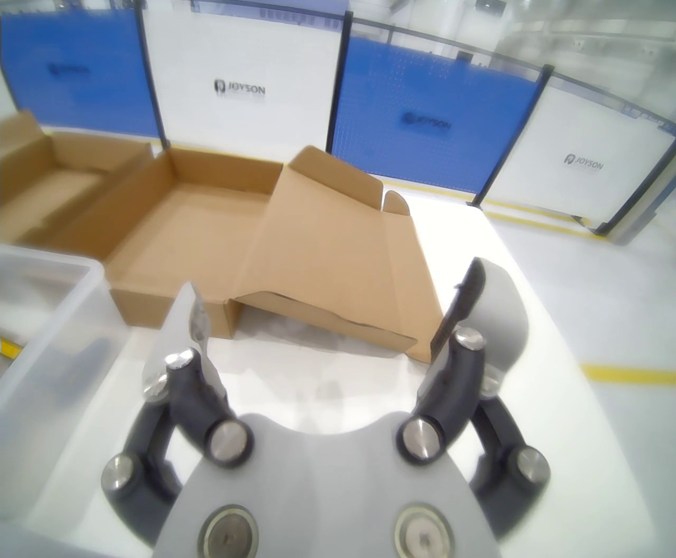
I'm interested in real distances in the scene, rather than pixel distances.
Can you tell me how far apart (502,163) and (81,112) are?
388.9cm

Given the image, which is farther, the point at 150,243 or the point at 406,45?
the point at 406,45

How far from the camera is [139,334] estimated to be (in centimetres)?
27.5

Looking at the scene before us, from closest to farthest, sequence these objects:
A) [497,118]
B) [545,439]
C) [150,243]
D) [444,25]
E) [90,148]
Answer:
[545,439], [150,243], [90,148], [444,25], [497,118]

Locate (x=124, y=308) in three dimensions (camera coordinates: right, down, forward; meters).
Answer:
(-0.214, 0.042, 0.261)

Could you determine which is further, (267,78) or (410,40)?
(267,78)

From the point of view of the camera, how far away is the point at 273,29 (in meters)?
1.708

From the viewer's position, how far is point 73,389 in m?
0.199

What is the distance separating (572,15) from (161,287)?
2.901 metres

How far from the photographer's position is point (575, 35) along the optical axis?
157.9cm

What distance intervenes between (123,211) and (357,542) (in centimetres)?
46.1

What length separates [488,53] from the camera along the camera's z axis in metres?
1.717

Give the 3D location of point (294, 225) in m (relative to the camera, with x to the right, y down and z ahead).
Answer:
(-0.049, -0.060, 0.356)

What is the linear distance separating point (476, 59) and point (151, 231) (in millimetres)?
2422

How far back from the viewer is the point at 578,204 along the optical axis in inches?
100.45

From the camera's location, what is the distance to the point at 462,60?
1.751 meters

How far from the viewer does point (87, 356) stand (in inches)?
8.31

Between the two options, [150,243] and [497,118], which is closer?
[150,243]

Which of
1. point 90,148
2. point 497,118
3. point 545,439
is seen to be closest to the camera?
point 545,439

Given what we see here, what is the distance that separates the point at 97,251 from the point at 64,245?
0.148 feet

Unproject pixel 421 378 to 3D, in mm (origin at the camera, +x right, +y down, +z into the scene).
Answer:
(104, 125, 285)

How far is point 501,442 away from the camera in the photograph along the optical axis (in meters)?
0.064

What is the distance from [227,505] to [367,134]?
244.2 centimetres
